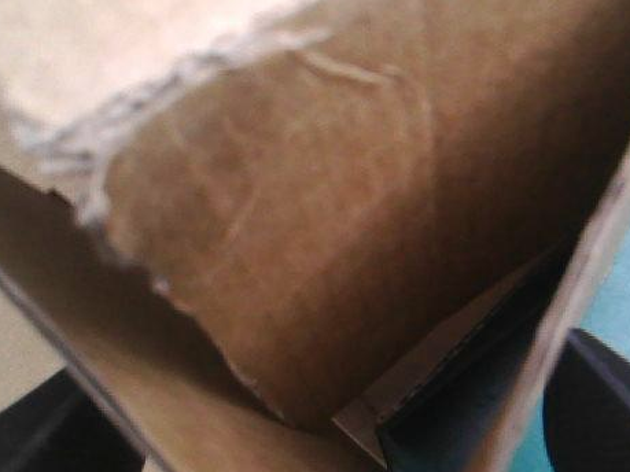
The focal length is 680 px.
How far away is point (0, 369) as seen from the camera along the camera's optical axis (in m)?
0.28

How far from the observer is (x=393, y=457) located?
22.9 centimetres

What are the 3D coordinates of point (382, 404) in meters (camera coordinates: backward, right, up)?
(-0.235, 0.023, -0.057)

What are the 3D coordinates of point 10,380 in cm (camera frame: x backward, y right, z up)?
(-27.3, -11.8, -5.6)

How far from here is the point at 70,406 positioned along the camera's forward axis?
94mm

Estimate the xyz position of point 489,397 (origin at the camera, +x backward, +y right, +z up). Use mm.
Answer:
(-226, 58, -53)

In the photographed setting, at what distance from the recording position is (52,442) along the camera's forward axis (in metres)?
0.09

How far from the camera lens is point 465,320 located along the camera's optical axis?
9.26 inches

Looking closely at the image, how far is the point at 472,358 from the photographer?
0.759 ft

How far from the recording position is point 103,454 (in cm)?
10.4

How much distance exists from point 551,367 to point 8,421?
84 mm

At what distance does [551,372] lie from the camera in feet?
0.39

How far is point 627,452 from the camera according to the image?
92mm
